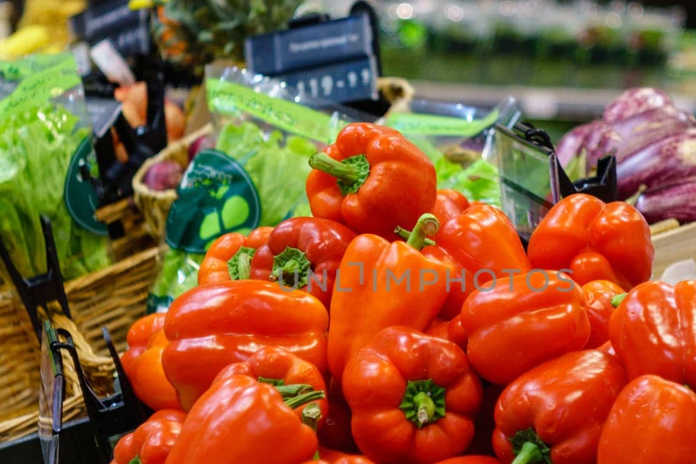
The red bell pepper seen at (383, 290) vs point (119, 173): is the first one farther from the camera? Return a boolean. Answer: False
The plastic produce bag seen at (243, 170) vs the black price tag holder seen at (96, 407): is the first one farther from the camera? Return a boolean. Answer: True
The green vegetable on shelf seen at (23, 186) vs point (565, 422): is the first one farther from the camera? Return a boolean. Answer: True
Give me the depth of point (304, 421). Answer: About 95.2 cm
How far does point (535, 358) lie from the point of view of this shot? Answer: About 98.6 cm
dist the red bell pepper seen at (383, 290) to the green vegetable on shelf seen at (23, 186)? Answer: About 56.4 cm
